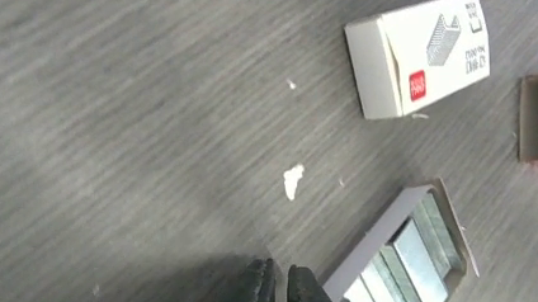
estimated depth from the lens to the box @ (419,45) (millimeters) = 167
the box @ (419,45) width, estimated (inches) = 1.2
